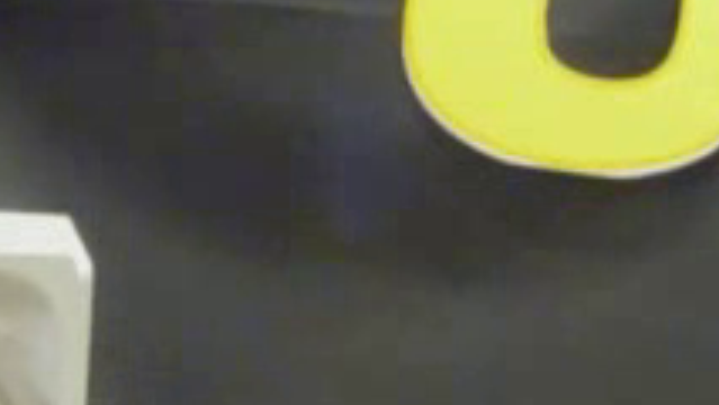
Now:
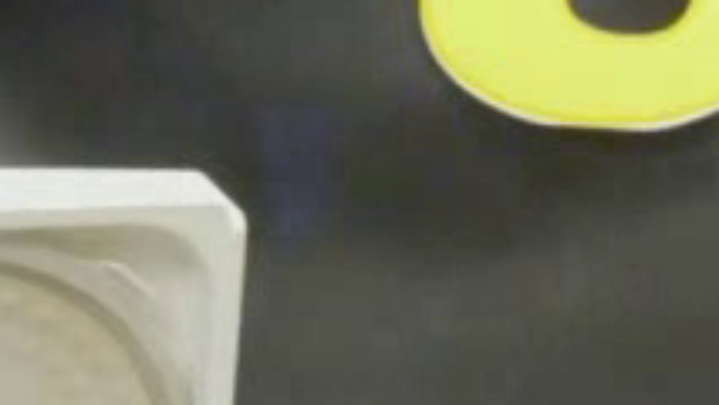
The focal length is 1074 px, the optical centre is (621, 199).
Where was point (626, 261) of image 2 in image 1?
[586, 305]
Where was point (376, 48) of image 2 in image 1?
[361, 76]
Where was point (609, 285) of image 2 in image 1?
[567, 327]
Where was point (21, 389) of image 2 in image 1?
out of view
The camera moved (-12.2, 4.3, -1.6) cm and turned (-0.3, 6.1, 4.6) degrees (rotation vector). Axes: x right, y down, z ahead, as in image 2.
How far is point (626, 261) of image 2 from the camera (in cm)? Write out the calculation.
Same point in image 1: (586, 305)
Lens distortion: too large to triangulate
Depth by eye ~ 91.2 cm
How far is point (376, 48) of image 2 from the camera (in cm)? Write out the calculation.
Same point in image 1: (361, 76)
Lens distortion: too large to triangulate
Depth by eye ~ 89.6 cm
